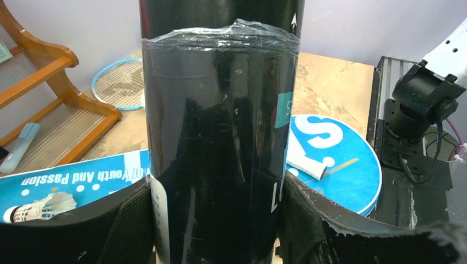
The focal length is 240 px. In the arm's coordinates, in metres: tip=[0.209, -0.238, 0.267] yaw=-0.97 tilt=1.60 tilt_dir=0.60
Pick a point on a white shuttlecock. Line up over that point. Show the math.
White shuttlecock: at (57, 203)
Where the gripper would land: below the picture
Offset right in the picture: about -0.269 m
Offset up in the picture: about 0.082 m
Picture right, in the arm's axes = (cos(yaw), sin(yaw)) = (cos(-0.97), sin(-0.97)) = (0.565, -0.825)
Picture up, in the arm's axes = (-sin(yaw), cos(yaw)) = (0.825, 0.565)
Move = offset right * picture right + offset up * picture up = -0.269 * (0.565, -0.825) + 0.082 * (0.825, 0.565) = (-0.084, 0.268) m
Goal = tip + move = (0.209, -0.238) + (-0.084, 0.268) = (0.125, 0.030) m
Length of the move = sqrt((-0.084)^2 + 0.268^2) = 0.281 m
Already lined up (within 0.02 m)? 0.281 >= 0.02, so no
